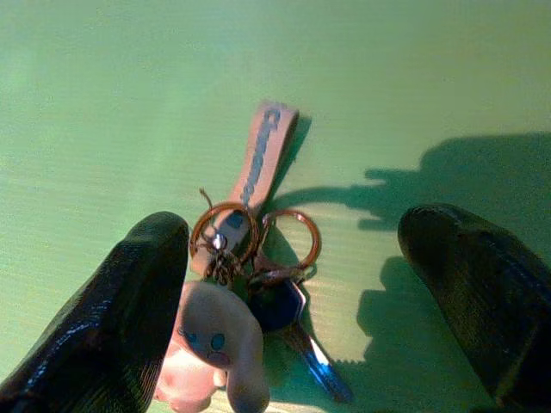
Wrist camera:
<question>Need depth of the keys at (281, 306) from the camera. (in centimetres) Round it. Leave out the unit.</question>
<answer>11</answer>
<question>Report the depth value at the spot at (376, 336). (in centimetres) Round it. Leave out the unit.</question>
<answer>11</answer>
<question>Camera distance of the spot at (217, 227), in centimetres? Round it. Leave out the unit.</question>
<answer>12</answer>
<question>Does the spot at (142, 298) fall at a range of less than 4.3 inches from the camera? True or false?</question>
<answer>True.</answer>
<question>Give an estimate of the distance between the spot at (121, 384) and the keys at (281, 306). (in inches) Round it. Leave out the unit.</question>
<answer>2</answer>
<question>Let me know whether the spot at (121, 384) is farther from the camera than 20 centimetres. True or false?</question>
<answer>False.</answer>
